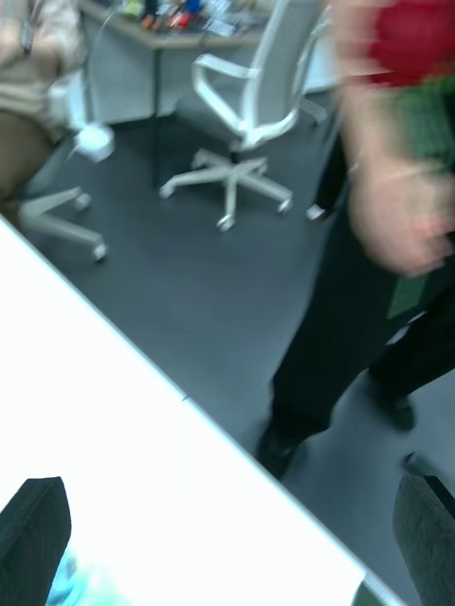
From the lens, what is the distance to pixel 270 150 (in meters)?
2.579

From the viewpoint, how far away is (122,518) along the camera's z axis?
0.328m

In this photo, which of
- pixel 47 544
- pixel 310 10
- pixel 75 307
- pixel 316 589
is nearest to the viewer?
pixel 47 544

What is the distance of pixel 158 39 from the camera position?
5.234 feet

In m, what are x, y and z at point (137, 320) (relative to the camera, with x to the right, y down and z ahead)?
(-0.324, 0.062, 1.427)

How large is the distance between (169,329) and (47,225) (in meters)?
0.667

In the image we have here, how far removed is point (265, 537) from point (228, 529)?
3.4 centimetres

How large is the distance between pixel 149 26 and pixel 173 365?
4.996ft

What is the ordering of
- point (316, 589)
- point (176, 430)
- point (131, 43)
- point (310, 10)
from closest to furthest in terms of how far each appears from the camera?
1. point (316, 589)
2. point (176, 430)
3. point (310, 10)
4. point (131, 43)

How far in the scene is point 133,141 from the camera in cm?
241.1

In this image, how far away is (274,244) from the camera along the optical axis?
6.137 ft

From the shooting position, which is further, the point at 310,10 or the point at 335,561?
the point at 310,10

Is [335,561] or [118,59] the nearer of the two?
[335,561]

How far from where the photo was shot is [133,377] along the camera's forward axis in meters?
0.425

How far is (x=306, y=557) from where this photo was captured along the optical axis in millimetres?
327

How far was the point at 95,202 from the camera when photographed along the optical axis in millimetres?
1902

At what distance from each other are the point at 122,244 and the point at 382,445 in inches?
52.15

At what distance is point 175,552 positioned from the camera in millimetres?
316

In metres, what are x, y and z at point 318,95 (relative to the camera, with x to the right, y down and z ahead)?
(0.911, -2.004, 3.532)

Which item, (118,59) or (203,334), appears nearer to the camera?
(203,334)

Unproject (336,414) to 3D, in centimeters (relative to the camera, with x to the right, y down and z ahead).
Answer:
(38.8, 37.7, 127.3)

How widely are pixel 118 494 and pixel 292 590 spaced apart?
17.1 cm

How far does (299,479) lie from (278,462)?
0.077 meters
